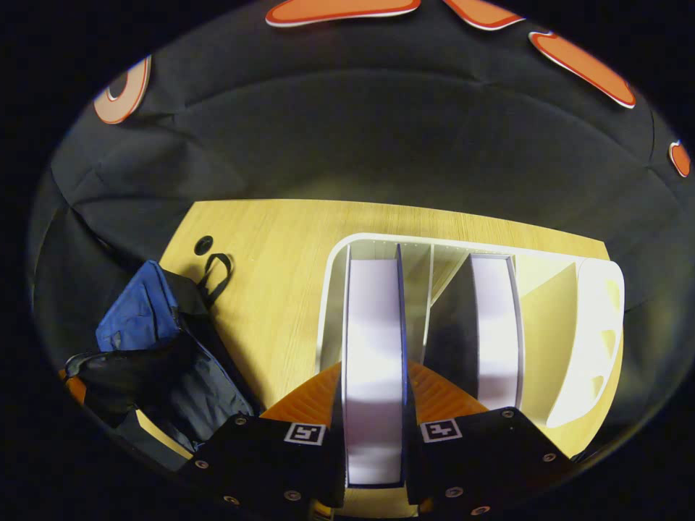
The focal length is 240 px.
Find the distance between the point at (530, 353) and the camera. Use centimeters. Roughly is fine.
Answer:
20 cm
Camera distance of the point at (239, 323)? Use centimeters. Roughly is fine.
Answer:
35 cm
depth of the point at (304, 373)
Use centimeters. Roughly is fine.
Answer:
30 cm
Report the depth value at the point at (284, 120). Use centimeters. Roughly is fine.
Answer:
22 cm
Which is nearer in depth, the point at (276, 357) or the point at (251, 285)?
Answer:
the point at (276, 357)
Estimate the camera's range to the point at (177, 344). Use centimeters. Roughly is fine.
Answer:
25 cm
